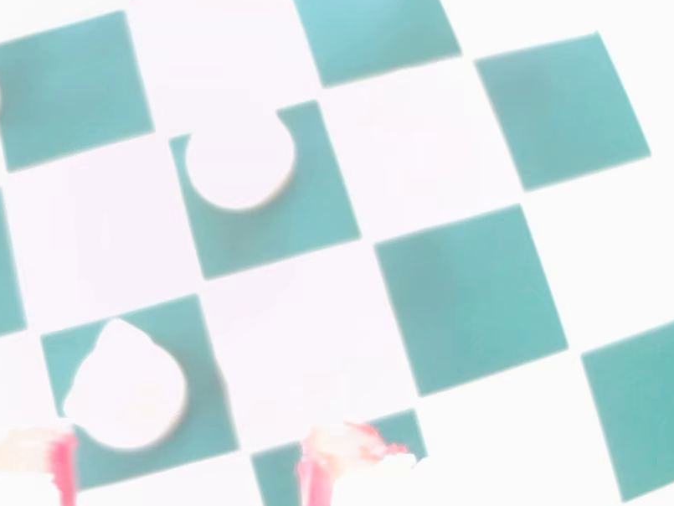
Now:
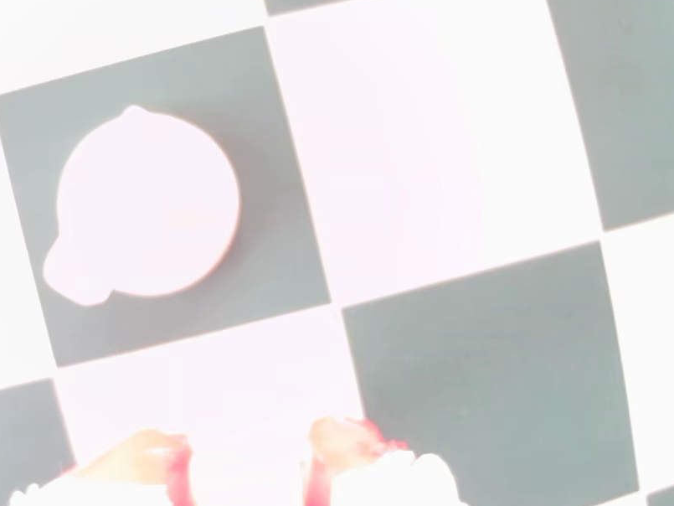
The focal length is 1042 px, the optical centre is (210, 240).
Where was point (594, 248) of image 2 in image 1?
[411, 414]
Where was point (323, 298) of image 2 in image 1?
[236, 447]
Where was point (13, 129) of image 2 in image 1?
[50, 352]
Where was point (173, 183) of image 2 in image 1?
[144, 379]
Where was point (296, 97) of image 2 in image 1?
[219, 331]
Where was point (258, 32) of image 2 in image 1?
[194, 296]
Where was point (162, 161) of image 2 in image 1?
[137, 365]
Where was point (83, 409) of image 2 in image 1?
out of view
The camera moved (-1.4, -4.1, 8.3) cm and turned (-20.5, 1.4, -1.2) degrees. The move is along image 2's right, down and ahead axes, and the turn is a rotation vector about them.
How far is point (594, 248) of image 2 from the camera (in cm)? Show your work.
In image 1: (411, 414)
Lens distortion: too large to triangulate
Depth by eye ≈ 13.1 cm
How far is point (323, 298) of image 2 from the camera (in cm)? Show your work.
In image 1: (236, 447)
Lens distortion: small
With the camera's turn undone = (236, 447) rotated by (20.5, -1.4, 1.2) degrees = (210, 70)
Shift in y = 70 − 298 = -228 px
Pixels from centre = 70 − 240 = -170 px
Depth = (focal length × move down − pixels from centre × move ahead) ÷ shift = (1042 × (-4.1) − (-170) × 8.3) ÷ (-228) = (-4272.2 − (-1411)) ÷ (-228) = -2861.2 ÷ (-228) = 12.5 cm
